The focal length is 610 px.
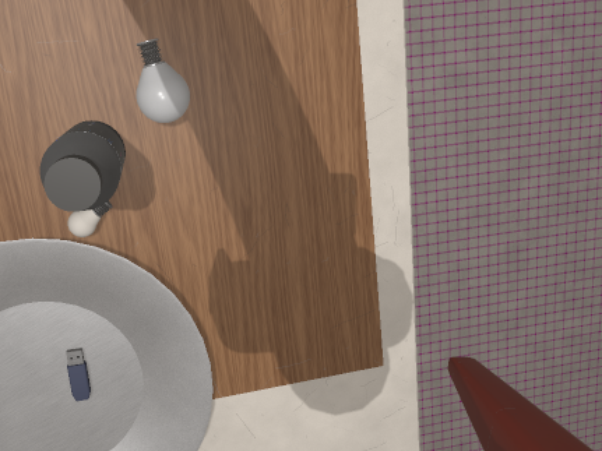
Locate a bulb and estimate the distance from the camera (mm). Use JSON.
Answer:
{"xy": [159, 87], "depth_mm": 410}

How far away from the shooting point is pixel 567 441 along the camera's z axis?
0.088 metres

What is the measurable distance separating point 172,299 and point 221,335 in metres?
0.063

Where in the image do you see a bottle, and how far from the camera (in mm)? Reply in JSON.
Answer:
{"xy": [83, 166], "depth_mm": 321}

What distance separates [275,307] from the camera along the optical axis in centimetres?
51.2

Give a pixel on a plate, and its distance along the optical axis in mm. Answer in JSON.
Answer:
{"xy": [21, 397], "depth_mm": 475}

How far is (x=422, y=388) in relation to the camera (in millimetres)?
1564

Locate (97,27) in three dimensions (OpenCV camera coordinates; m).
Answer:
(-0.146, -0.142, 0.424)

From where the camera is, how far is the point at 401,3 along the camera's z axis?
0.474 m

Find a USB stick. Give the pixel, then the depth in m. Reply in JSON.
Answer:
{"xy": [78, 374], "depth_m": 0.473}

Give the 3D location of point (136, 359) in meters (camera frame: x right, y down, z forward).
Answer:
(-0.135, 0.110, 0.490)

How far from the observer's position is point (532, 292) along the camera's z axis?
5.140 feet

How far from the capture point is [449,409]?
1.599 m

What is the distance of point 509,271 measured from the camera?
5.036 feet

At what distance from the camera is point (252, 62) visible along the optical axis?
457mm
